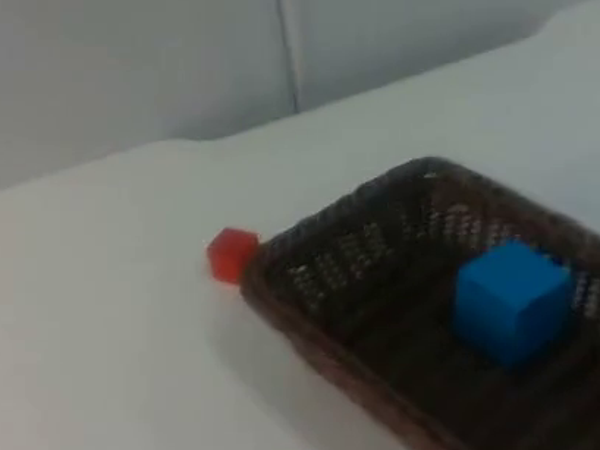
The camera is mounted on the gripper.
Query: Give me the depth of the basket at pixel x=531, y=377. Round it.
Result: 21 inches
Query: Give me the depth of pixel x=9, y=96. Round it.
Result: 28 inches
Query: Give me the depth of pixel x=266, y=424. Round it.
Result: 21 inches
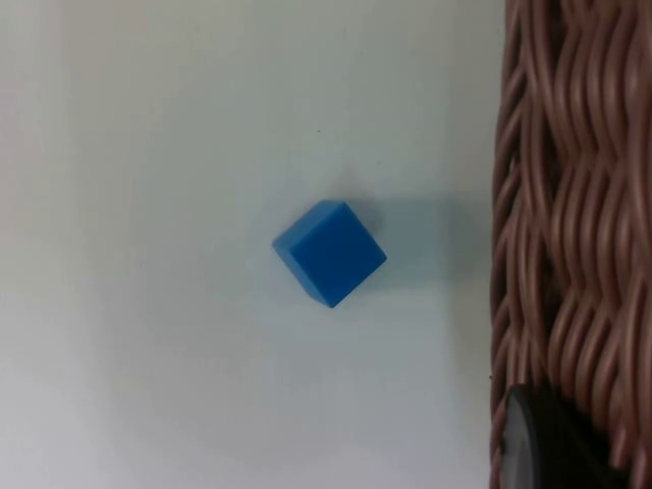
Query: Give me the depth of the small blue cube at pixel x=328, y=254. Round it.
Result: 10 inches
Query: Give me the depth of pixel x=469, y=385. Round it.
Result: 12 inches
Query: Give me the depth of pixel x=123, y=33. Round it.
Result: 9 inches
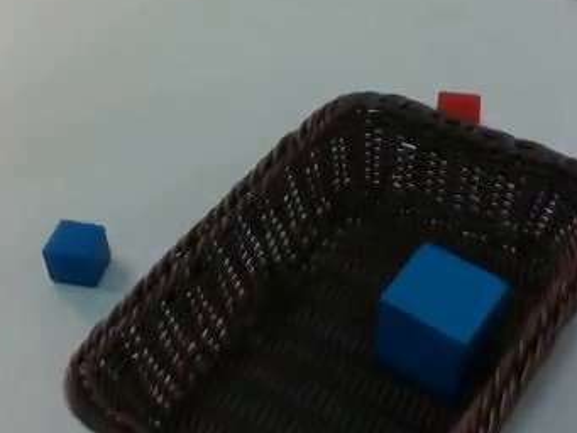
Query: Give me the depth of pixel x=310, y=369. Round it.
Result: 22 inches
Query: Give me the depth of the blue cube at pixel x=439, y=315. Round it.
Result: 20 inches
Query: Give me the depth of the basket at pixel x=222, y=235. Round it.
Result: 22 inches
